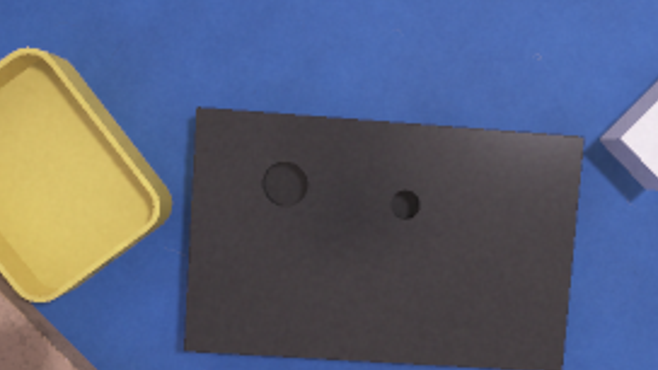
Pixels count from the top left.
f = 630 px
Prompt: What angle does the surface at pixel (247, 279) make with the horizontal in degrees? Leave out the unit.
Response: 0

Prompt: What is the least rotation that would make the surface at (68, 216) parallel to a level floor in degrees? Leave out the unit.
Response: 0

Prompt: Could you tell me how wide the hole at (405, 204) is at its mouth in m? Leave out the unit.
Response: 0.013

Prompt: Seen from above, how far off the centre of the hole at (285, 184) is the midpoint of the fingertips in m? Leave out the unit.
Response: 0.052

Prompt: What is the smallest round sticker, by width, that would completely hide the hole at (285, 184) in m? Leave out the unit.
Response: 0.019

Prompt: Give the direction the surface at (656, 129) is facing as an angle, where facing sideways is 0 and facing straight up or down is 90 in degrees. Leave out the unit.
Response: 90

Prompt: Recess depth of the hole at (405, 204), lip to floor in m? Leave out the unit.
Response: 0.011

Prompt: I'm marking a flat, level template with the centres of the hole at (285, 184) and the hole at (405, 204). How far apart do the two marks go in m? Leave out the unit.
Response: 0.052

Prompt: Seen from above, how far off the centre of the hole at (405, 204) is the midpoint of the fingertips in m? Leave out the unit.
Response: 0.034

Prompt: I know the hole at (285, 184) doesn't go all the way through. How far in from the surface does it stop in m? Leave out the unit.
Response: 0.008

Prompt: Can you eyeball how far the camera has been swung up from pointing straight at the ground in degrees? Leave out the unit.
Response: 3

